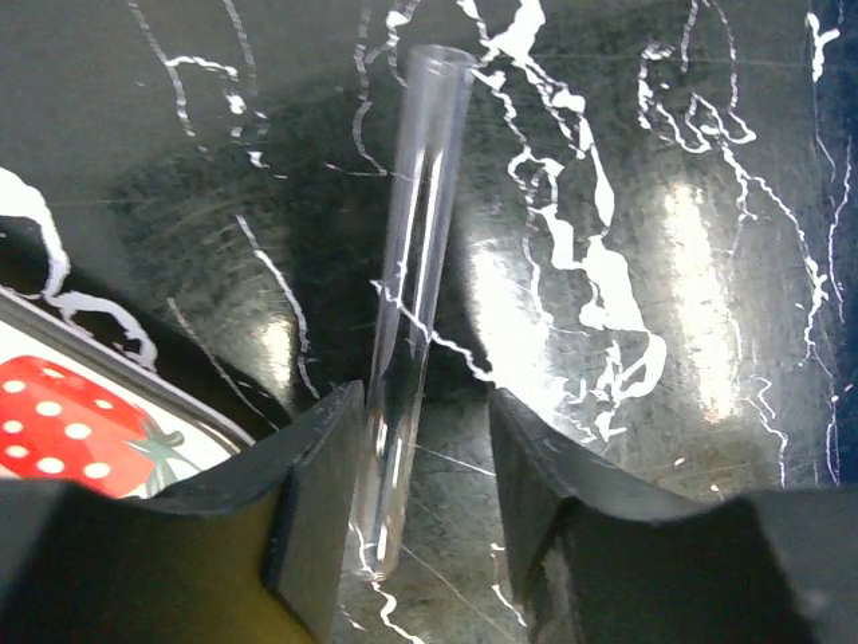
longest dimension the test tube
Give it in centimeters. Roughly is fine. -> 16 cm
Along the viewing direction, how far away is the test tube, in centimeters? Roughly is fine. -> 13 cm
